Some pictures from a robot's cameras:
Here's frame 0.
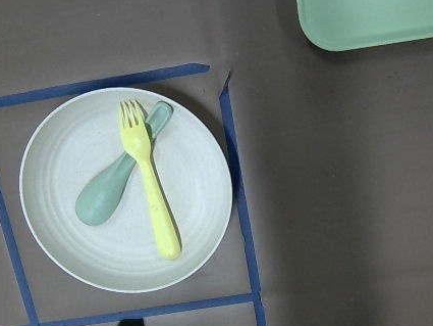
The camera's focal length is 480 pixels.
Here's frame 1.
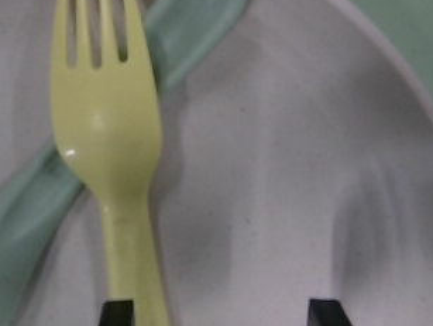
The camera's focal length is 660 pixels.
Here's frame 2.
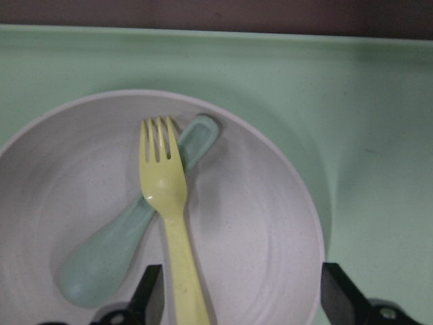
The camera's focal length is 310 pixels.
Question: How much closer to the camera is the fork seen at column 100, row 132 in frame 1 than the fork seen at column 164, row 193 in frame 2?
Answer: 2.6 centimetres

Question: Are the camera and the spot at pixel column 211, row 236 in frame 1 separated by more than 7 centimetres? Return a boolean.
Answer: True

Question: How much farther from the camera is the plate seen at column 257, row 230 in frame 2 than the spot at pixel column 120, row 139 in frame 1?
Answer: 4.4 centimetres

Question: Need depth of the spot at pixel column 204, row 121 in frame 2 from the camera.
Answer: 16.7 centimetres

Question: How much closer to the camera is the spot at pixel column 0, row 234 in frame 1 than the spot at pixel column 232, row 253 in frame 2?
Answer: 2.9 centimetres

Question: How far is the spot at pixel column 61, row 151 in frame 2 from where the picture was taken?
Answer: 17.7 centimetres

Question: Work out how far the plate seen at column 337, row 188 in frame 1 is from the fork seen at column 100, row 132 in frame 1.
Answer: 6.4 centimetres

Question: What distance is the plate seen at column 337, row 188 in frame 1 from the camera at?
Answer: 17.3 centimetres

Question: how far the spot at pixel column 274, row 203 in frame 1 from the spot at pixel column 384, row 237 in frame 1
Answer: 3.0 centimetres

